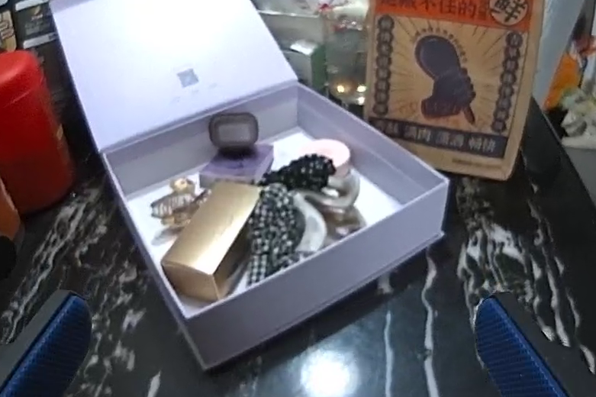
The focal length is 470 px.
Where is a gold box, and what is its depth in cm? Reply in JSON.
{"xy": [201, 263], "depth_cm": 32.5}
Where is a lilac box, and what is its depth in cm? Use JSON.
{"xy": [163, 39], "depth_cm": 48.8}
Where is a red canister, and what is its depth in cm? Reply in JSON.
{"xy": [2, 98], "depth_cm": 37.9}
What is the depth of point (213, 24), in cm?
51.1
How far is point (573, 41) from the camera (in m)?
1.756
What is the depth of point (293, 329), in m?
0.321
